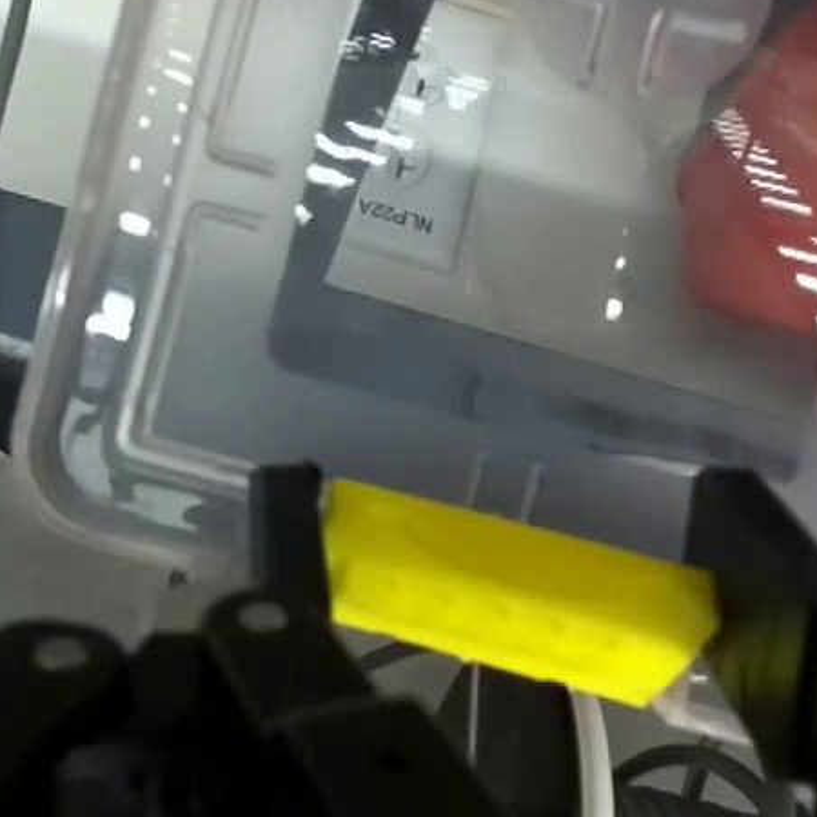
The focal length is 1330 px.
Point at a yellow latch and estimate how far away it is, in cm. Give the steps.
Pixel: (520, 590)
Edges: (492, 668), (530, 526)
Size in pixels = √((530 − 492)² + (668 − 526)²) = 147 px
Actual size ≈ 1.8 cm
Depth = focal length × actual size ÷ size in pixels = 1330 × 1.8 ÷ 147 = 16.3 cm
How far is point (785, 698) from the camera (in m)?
0.138
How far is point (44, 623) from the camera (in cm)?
11.9
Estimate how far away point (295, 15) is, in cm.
17.5
